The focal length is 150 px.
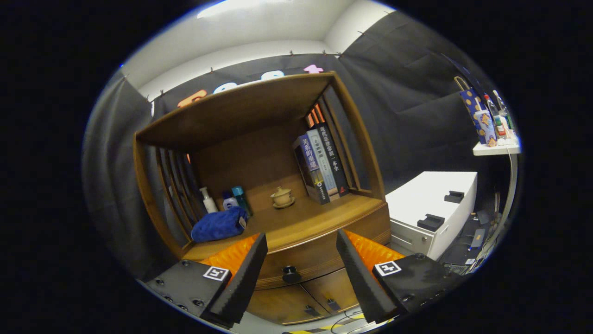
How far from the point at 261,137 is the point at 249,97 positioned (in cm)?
34.7

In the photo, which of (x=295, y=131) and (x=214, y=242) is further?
(x=295, y=131)

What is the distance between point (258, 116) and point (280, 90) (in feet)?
0.615

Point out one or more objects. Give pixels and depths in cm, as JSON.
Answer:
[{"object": "worktop", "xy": [296, 222], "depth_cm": 41.0}, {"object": "drawer knob", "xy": [291, 273], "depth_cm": 26.7}]

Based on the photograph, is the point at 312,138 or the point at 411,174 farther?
the point at 411,174

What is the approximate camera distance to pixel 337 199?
1.691 feet

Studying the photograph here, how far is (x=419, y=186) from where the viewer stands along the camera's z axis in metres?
0.620

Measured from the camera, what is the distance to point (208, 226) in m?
0.387

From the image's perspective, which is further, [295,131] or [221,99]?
[295,131]

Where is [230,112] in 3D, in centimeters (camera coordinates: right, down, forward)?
(-21.7, -21.7, 40.0)

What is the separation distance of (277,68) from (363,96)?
3.418ft

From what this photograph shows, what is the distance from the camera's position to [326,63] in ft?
4.813

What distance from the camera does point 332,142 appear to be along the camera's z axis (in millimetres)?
527

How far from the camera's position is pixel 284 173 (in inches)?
28.06

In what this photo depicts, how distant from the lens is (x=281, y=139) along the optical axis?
71.8 centimetres

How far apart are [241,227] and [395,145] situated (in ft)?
4.706

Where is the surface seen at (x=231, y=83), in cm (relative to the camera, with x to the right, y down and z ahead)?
(-68.8, -102.5, 114.0)

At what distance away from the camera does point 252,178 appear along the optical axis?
2.229ft
